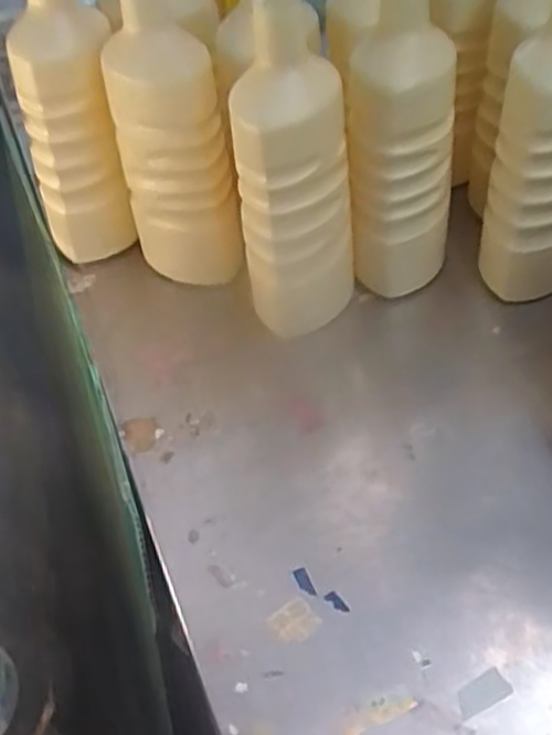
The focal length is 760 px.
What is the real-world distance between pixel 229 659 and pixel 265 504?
0.324 feet

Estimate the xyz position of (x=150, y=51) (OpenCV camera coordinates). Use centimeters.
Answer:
(-7.7, -19.7, 47.9)

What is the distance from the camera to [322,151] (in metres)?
0.47

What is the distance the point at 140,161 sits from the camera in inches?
21.10

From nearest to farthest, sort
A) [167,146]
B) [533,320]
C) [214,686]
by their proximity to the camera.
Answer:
[214,686] → [167,146] → [533,320]

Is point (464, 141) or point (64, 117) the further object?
point (464, 141)

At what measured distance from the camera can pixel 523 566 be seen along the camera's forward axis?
0.42m

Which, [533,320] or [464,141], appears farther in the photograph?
[464,141]

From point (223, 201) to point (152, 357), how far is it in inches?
4.92

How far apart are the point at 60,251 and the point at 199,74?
19.9 cm

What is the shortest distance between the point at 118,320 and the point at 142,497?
174mm

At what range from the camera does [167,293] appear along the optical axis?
60.2 cm

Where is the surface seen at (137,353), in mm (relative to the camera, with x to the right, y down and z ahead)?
(-102, -10, 567)

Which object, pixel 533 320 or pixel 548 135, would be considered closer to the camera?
pixel 548 135

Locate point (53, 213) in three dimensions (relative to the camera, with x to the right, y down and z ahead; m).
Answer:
(-0.171, -0.119, 0.598)

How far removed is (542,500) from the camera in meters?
0.45

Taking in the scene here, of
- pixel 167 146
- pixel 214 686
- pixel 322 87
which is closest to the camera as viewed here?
pixel 214 686

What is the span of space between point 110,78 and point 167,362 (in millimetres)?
195

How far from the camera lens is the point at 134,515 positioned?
46.4 cm

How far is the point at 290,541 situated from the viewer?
446 mm

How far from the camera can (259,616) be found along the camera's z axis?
413 mm

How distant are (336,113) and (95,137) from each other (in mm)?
182

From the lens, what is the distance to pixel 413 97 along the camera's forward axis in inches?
18.31
